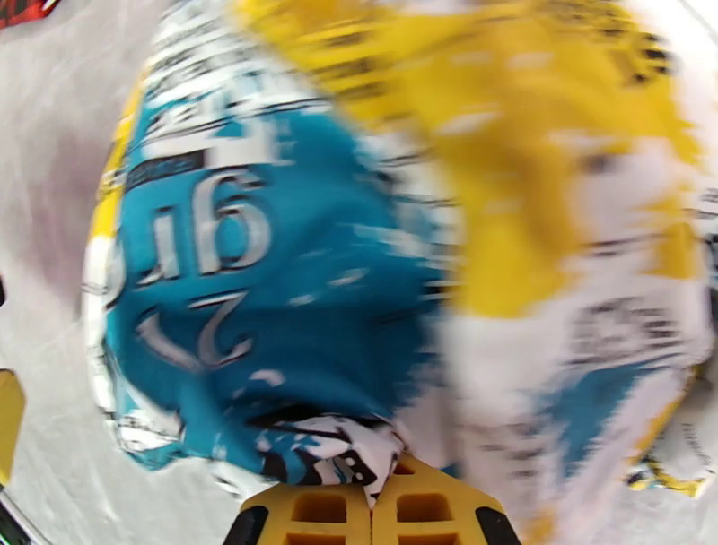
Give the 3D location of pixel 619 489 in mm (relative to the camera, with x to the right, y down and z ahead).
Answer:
(147, 126, 153)

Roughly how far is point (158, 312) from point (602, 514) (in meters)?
0.24

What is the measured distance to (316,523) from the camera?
0.186 ft

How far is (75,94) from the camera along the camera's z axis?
16.1cm

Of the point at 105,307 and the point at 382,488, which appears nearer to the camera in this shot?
the point at 382,488

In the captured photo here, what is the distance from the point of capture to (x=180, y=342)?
0.09 meters

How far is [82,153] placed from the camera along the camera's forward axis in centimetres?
16.0

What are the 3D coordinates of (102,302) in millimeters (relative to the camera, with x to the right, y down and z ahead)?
(-81, 8, 93)

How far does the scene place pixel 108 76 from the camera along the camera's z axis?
162 millimetres

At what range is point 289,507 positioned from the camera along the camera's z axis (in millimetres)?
61

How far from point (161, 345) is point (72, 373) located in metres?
0.14

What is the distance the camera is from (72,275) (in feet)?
0.52

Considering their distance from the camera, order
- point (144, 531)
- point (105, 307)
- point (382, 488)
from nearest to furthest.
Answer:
point (382, 488), point (105, 307), point (144, 531)

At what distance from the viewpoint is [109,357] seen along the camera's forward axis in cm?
9.3

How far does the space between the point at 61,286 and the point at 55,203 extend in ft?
0.17

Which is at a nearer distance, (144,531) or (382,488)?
(382,488)

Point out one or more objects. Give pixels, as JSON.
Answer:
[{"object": "printed cloth", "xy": [297, 268]}]

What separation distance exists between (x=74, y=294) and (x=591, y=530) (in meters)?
0.33
